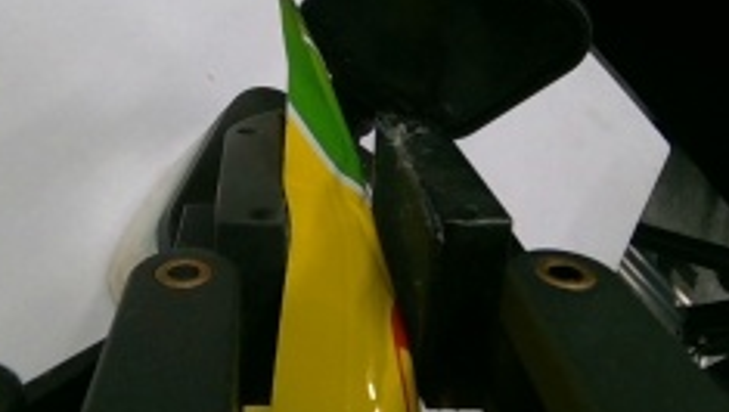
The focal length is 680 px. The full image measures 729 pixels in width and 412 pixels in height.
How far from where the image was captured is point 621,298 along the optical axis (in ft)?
0.252

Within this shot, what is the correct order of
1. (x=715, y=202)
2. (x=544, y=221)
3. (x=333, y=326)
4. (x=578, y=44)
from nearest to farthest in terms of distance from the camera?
(x=333, y=326) < (x=578, y=44) < (x=544, y=221) < (x=715, y=202)

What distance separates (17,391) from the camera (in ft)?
0.195

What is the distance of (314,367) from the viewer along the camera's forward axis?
0.256ft

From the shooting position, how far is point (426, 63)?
21.8 cm

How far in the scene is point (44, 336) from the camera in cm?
23.8

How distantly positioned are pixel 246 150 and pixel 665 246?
1486 mm

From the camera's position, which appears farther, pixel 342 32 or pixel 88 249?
pixel 88 249

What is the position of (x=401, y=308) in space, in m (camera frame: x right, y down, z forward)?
(0.004, 0.013, 0.090)

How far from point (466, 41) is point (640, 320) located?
0.148 metres

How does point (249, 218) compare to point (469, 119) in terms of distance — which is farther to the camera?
point (469, 119)

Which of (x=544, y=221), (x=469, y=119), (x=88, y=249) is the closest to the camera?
(x=469, y=119)

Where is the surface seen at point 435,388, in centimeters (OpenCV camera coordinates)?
(0.8, 2.3, 8.8)

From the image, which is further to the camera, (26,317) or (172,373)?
(26,317)

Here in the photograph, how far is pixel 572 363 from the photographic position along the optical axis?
0.217 ft

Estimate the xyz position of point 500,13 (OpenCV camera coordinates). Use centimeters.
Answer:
(3.8, -5.5, 19.8)

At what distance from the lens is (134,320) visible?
0.218ft

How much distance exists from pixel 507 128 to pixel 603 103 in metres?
0.093

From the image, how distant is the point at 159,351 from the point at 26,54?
0.801ft

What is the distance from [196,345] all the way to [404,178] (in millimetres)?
40

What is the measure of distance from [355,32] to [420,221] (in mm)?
142

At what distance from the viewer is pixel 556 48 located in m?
0.201

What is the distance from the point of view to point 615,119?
1.522 feet
